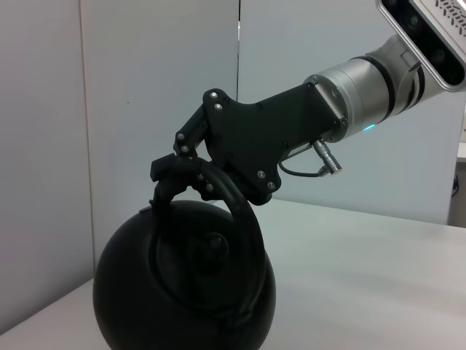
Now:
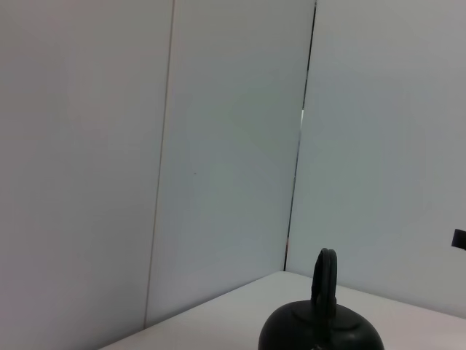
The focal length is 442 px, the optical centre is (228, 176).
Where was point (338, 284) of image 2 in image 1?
[288, 200]
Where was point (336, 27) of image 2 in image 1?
out of view
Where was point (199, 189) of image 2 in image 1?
[136, 120]
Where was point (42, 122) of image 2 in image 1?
out of view
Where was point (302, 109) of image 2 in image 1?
[238, 19]
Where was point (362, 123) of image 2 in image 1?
[303, 30]
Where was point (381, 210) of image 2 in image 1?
hidden
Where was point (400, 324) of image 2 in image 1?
[352, 233]
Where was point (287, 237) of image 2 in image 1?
hidden
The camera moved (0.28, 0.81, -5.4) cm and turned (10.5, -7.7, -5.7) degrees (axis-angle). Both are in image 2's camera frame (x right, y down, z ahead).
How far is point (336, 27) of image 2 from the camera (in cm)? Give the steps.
Match in image 1: out of view, so can't triangulate
Depth ~ 92.5 cm
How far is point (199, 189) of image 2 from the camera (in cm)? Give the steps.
Match in image 1: (136, 120)
Lens distortion: small
Without the rotation = (136, 120) rotated by (-10.5, 7.7, 5.7) degrees = (199, 196)
Disparity in y = 196 - 189 = 7 px, too small to triangulate
Depth ~ 69.2 cm
